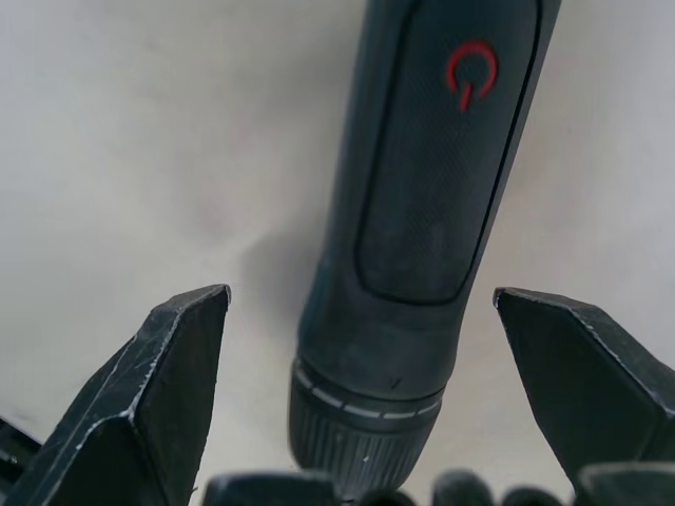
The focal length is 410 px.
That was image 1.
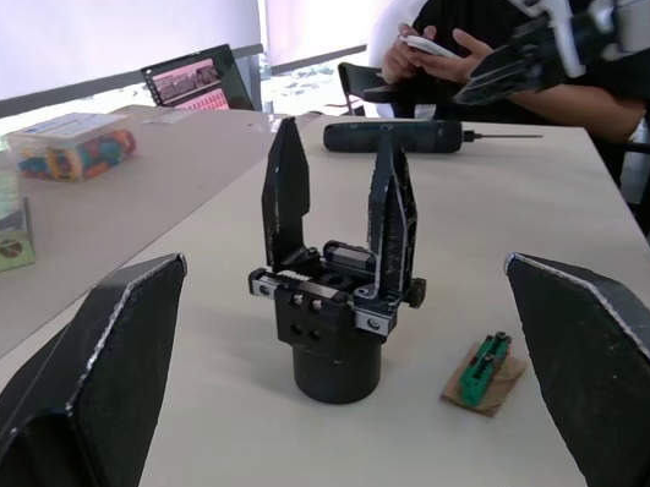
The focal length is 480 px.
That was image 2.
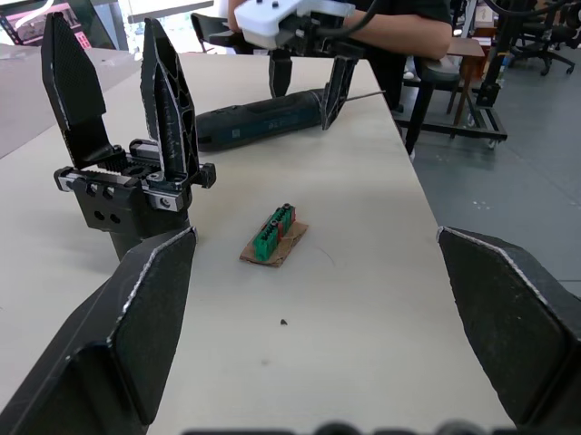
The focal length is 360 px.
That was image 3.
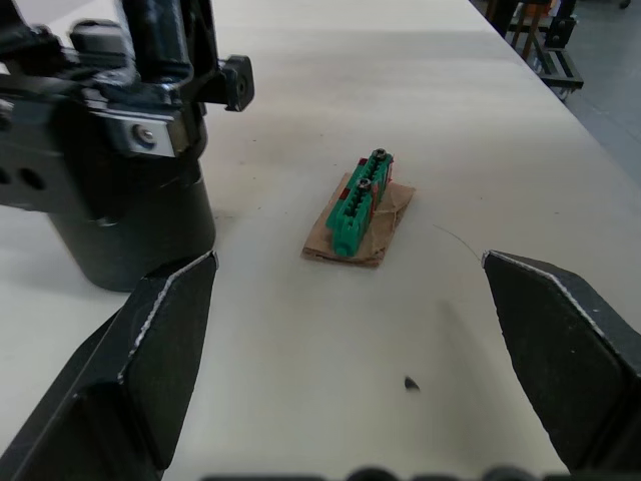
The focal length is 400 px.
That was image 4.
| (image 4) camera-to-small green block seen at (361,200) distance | 14 centimetres |
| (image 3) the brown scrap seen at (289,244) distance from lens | 25 centimetres |
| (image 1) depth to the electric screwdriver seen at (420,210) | 8 centimetres |
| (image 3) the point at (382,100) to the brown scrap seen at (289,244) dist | 33 centimetres |
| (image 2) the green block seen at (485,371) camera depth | 25 centimetres |
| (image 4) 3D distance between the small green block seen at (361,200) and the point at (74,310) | 11 centimetres |
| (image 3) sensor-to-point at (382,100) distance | 49 centimetres |
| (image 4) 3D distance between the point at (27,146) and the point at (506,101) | 24 centimetres |
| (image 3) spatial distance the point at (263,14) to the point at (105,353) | 30 centimetres |
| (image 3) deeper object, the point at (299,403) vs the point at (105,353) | the point at (299,403) |
